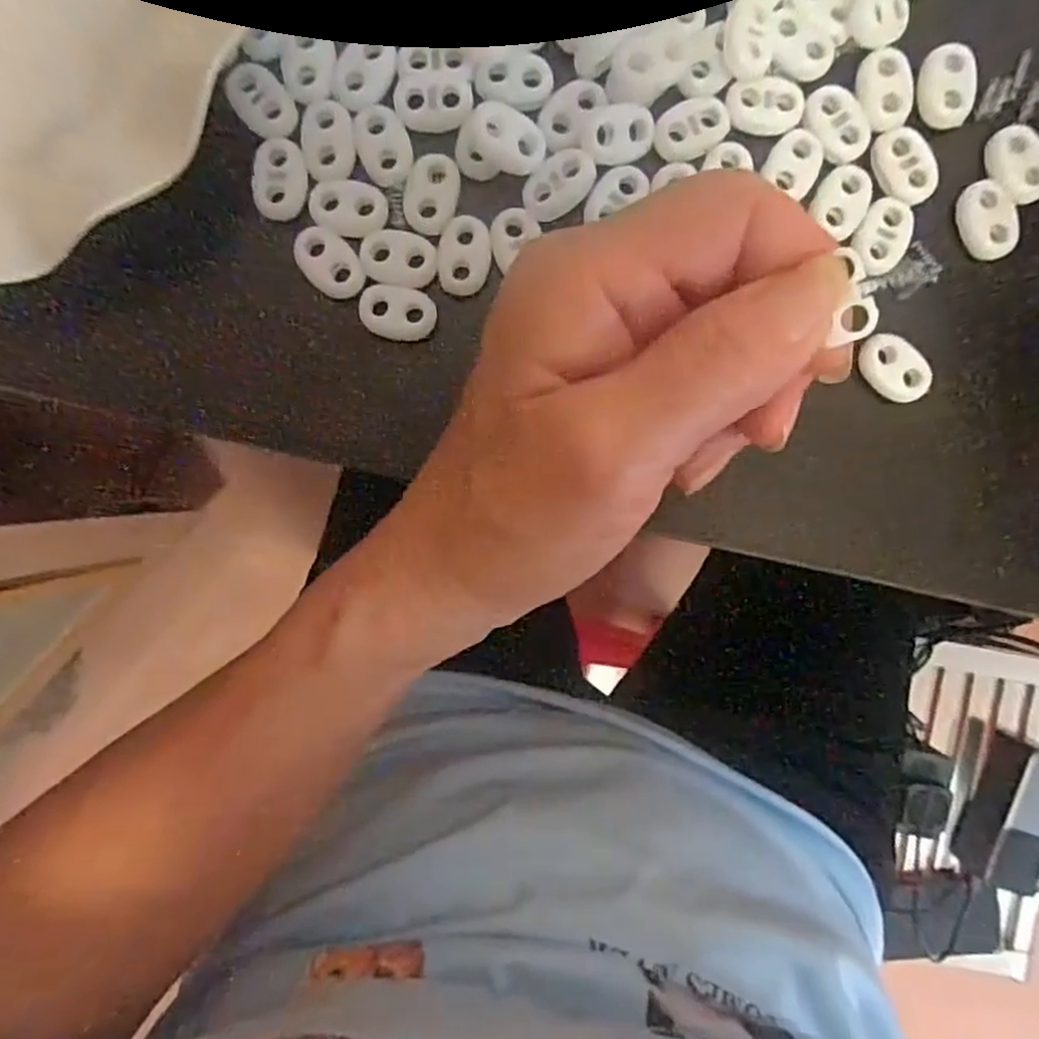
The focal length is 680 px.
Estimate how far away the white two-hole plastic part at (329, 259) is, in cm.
19.9
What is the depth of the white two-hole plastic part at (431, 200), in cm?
19.8
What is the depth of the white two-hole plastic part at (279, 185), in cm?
19.7
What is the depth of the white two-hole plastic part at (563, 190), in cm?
19.8
